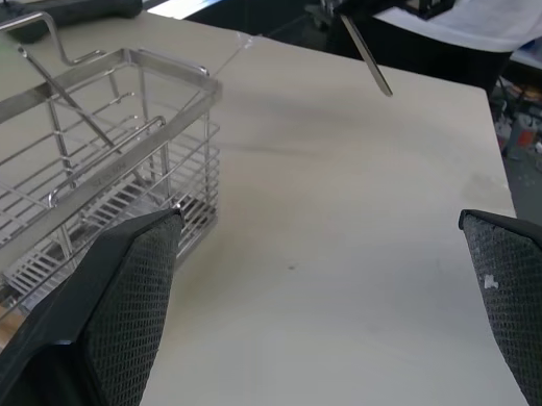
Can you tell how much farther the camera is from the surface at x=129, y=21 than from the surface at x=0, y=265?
510 mm.

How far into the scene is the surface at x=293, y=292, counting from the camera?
309 mm.

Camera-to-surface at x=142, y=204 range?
298 mm.

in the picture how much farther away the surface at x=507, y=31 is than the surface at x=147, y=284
631 mm.

